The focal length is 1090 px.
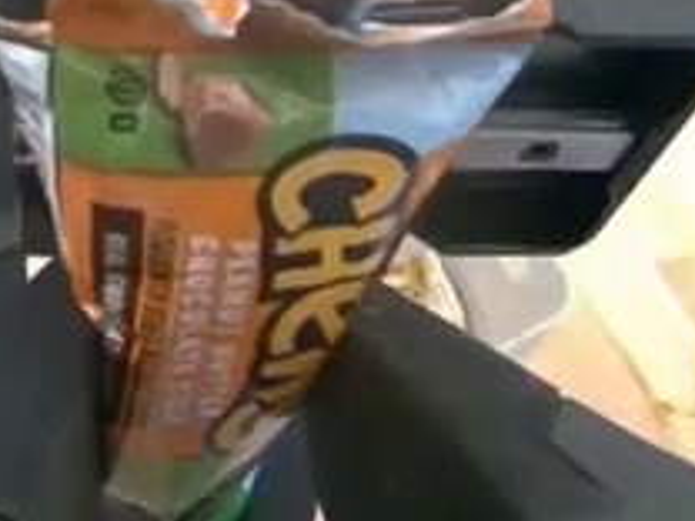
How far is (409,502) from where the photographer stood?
8.1 centimetres

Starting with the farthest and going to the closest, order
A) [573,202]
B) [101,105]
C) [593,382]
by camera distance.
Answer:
[593,382], [573,202], [101,105]

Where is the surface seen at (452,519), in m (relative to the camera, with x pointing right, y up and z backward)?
(0.006, -0.016, -0.074)

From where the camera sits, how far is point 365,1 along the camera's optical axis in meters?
0.07

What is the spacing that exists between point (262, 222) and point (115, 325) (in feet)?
0.05

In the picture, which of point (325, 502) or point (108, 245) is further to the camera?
point (325, 502)

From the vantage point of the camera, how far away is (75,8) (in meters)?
0.07

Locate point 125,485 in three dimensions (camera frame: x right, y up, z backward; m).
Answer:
(-0.020, -0.020, -0.099)

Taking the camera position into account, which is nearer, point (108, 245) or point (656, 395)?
point (108, 245)

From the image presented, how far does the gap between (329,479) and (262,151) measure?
0.124 ft

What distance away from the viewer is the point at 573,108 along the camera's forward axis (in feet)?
0.60

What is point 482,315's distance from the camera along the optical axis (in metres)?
0.54

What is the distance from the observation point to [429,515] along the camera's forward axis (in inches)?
3.06

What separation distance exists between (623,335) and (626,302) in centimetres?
2.3

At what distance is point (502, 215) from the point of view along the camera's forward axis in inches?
7.90

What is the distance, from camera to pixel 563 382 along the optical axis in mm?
558

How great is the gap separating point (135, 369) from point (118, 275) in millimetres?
11

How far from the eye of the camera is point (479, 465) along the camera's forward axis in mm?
70

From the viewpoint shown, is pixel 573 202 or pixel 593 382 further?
pixel 593 382

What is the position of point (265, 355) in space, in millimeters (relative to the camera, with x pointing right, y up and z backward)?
(-7, -7, -88)

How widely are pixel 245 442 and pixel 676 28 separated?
0.10 m

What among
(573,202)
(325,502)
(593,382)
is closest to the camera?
(325,502)

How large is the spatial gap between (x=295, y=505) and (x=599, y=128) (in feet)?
0.29
